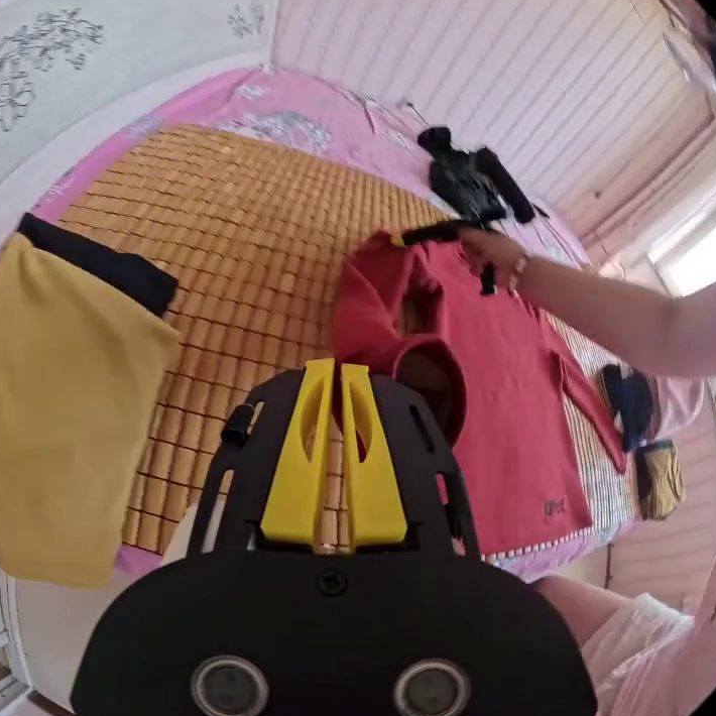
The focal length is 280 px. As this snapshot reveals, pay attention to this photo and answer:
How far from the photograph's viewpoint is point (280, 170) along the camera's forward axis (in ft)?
1.690

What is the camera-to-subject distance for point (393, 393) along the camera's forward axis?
0.338 ft

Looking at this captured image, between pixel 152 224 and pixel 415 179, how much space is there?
72.9 centimetres

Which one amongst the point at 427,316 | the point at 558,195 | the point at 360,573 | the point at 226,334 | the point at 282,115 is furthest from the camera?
the point at 558,195

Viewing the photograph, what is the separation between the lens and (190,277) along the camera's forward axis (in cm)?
33.1

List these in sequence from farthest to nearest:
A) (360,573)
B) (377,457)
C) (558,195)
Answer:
(558,195)
(377,457)
(360,573)

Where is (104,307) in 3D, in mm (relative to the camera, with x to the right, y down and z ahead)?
(-204, -42, 171)

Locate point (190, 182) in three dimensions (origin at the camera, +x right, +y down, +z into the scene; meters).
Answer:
(-0.303, -0.324, 0.404)

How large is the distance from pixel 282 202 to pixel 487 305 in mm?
458

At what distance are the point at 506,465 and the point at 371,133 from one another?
3.557 feet

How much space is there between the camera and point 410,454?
0.081 metres

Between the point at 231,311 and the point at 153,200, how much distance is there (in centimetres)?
27.5

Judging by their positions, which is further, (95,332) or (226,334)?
(226,334)

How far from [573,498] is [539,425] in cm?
17.8

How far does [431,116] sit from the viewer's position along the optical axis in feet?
4.154

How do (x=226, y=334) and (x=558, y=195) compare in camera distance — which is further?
(x=558, y=195)

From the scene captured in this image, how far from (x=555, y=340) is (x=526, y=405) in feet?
0.965

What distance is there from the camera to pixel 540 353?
58.1 cm

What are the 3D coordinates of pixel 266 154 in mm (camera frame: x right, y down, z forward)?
(-202, -462, 527)

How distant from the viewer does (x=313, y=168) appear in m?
0.564

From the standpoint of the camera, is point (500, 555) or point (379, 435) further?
point (500, 555)

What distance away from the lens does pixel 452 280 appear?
0.542 metres

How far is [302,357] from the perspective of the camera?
0.348 m
